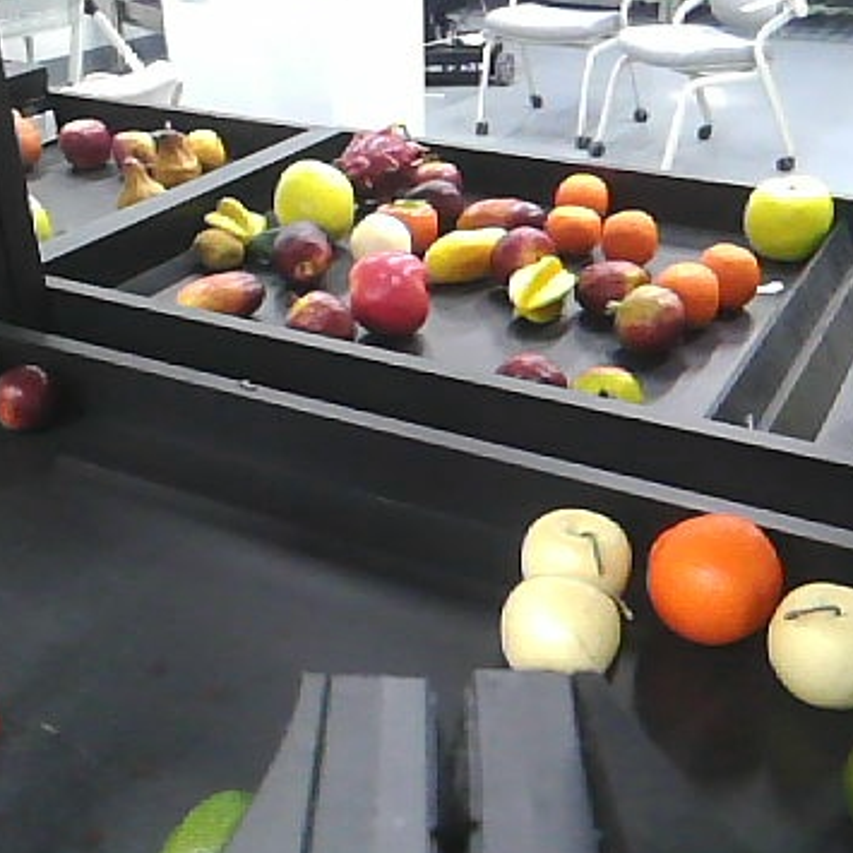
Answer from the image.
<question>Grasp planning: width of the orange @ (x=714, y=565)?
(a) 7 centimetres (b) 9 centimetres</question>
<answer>b</answer>
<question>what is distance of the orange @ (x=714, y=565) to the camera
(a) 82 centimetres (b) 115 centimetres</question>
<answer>a</answer>
